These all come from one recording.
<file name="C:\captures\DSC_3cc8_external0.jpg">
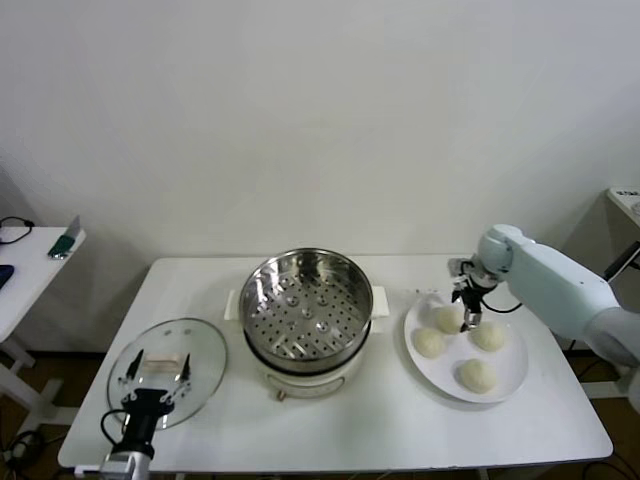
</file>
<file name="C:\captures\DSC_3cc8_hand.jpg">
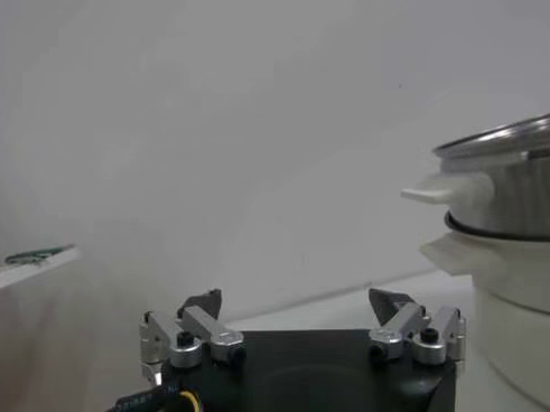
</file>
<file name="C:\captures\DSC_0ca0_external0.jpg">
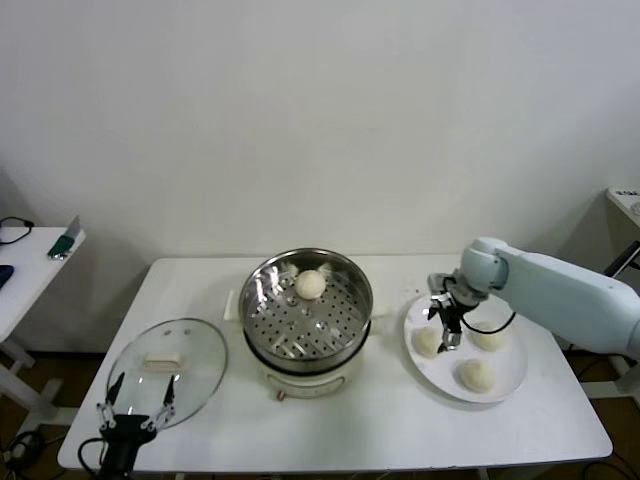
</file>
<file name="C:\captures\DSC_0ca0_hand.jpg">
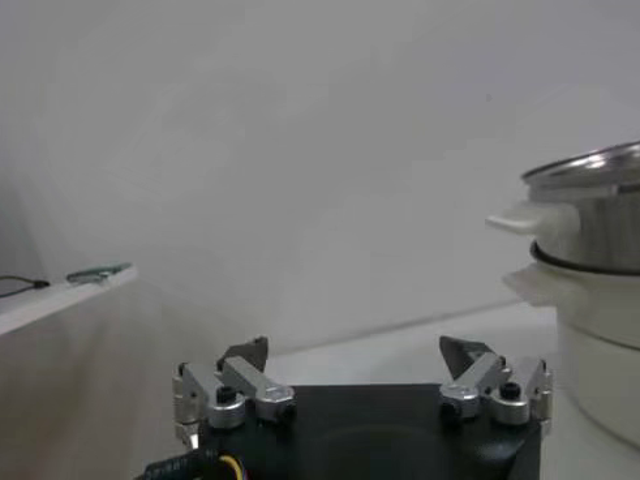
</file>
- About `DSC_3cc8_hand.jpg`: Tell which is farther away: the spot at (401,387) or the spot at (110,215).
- the spot at (110,215)
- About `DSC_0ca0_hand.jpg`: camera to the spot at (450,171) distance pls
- 66.3 cm
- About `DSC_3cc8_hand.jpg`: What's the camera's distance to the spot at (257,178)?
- 64.6 cm
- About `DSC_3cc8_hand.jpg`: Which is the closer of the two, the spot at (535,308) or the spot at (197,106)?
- the spot at (535,308)
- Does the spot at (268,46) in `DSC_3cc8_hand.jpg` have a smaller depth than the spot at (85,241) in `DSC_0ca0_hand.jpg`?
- yep
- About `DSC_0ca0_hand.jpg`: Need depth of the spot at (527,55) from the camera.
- 62.5 cm
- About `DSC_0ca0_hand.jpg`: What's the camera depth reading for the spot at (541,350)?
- 51.0 cm
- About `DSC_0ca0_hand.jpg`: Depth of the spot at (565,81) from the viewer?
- 62.5 cm
